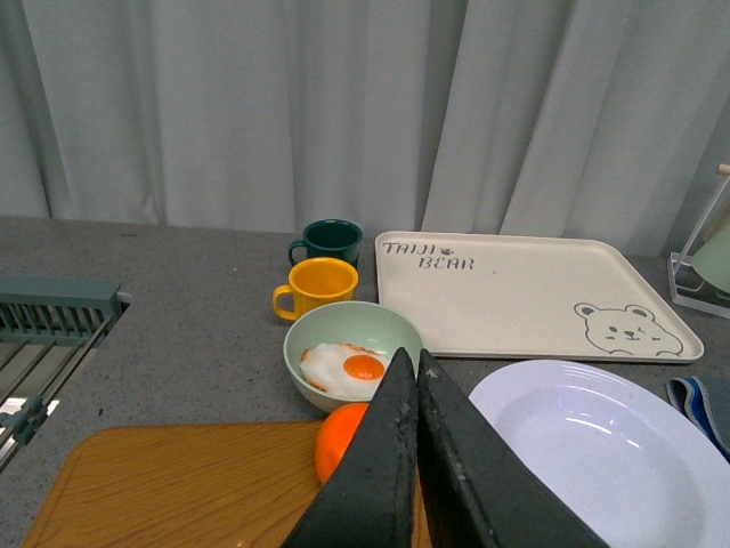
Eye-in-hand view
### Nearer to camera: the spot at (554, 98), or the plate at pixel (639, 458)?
plate at pixel (639, 458)

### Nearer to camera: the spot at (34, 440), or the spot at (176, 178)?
spot at (34, 440)

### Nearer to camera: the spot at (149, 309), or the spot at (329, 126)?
spot at (149, 309)

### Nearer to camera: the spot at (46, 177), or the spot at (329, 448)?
spot at (329, 448)

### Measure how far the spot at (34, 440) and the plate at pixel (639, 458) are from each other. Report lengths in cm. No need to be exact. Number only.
53

